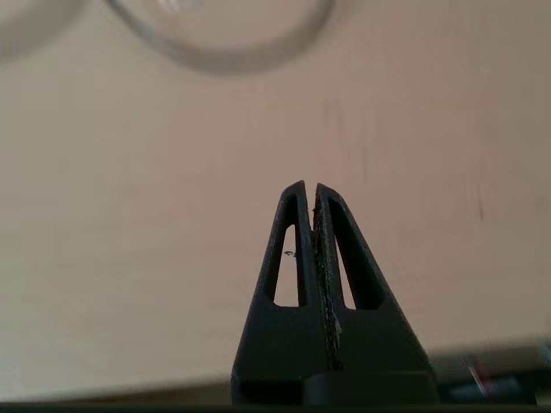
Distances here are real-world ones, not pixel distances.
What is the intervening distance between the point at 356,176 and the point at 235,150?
7.8 cm

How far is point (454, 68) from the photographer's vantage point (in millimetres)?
258

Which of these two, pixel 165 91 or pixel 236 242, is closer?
pixel 236 242

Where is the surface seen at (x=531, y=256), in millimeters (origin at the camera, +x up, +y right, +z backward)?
(-30, 154, -222)

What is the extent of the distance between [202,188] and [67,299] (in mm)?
99

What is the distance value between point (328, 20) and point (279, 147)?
4.19 inches

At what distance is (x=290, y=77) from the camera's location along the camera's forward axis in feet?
0.831

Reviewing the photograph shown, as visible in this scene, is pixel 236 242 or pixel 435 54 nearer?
pixel 236 242

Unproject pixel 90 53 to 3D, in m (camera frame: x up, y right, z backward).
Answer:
(0.107, -0.129, -0.261)

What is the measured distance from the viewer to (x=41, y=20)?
0.291 meters

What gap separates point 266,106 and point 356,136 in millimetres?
62

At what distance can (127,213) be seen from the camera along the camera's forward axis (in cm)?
22.7

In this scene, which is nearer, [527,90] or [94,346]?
[94,346]

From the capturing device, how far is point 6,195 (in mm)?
229

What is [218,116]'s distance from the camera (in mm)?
245

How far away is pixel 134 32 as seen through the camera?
0.864ft

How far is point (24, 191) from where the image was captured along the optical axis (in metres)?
0.230

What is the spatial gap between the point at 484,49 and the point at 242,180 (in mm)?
196

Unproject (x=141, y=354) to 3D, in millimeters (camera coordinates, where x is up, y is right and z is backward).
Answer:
(-80, -73, -202)

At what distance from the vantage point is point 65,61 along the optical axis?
0.259 meters

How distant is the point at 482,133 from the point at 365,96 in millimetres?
81
